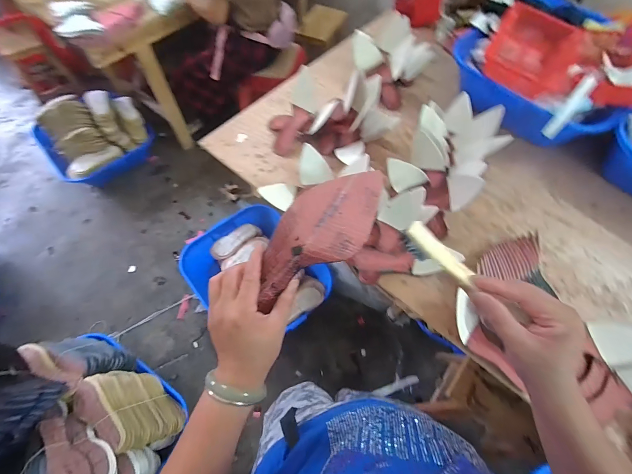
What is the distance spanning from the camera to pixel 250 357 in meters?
0.334

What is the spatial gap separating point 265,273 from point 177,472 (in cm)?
21.4

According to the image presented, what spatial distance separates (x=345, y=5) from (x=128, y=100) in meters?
1.463

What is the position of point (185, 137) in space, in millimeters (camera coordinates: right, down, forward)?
(-790, -600, 1866)

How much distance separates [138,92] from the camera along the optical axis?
1848mm

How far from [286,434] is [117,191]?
1.865 metres

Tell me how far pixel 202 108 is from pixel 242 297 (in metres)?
1.811

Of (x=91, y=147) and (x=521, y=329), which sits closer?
(x=521, y=329)

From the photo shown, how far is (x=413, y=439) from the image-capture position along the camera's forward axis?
343mm

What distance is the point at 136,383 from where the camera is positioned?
42.05 inches

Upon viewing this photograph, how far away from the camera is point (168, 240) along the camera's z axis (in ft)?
5.346

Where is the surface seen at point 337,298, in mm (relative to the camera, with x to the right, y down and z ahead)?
(100, 287, 1447)

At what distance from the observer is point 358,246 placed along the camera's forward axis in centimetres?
34.4

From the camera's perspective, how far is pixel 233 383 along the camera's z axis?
0.338 m

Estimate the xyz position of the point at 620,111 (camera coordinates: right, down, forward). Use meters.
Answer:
(0.849, -0.349, 0.860)

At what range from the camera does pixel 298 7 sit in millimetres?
2024

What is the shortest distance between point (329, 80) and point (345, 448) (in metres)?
1.134

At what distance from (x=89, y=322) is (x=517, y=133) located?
1.916 m

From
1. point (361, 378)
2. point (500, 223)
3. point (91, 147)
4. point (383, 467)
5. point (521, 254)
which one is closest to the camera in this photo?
point (383, 467)

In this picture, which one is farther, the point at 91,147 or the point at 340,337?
the point at 91,147

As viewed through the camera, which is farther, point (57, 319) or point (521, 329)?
point (57, 319)

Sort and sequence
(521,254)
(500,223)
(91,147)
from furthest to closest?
(91,147), (500,223), (521,254)

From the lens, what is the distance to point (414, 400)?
1.325 m
